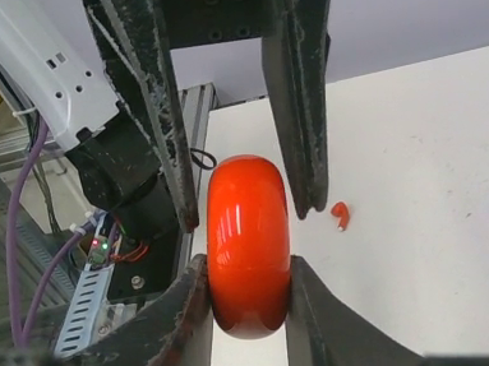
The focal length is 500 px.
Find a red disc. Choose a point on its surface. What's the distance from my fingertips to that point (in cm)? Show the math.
Where the fingertips would meet: pixel (251, 265), depth: about 14.9 cm
Red disc: pixel (249, 253), depth: about 11.2 cm
Forward = object depth - fingertip depth = 11.2 - 14.9 = -3.7 cm
Right of the fingertips: about 0.0 cm
Down from the fingertips: about -0.7 cm
Distance = sqrt(forward^2 + right^2 + down^2) = sqrt((-3.7)^2 + 0.0^2 + (-0.7)^2) = 3.8 cm
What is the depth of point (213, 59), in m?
0.761
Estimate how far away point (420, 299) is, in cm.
40.4
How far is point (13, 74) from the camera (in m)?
0.427
